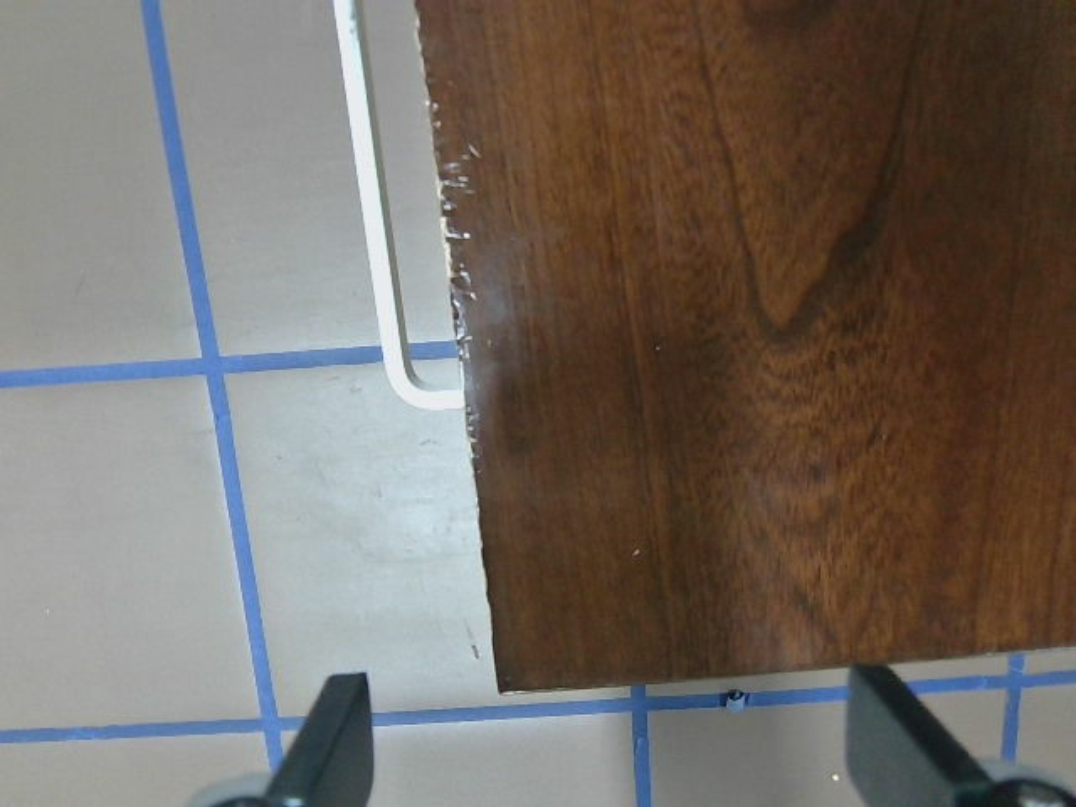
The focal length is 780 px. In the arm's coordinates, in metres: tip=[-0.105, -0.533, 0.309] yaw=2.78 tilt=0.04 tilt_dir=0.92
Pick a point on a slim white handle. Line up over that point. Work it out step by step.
Slim white handle: pixel (406, 382)
Spot straight below the gripper: (586, 534)
Error right in the image ≈ -0.067 m
Error up in the image ≈ 0.045 m
Image right, in the arm's axes = (cos(yaw), sin(yaw)) = (cos(2.78), sin(2.78)) = (-0.935, 0.354)
Image up, in the arm's axes = (-sin(yaw), cos(yaw)) = (-0.354, -0.935)
Move = error right × image right + error up × image up = -0.067 × (-0.935, 0.354) + 0.045 × (-0.354, -0.935) = (0.047, -0.066) m
New position = tip + move = (-0.105, -0.533) + (0.047, -0.066) = (-0.058, -0.599) m
Distance to move = √(0.047² + (-0.066)²) = 0.081 m
Lined up already (within 0.02 m)? 0.081 ≥ 0.02, so no
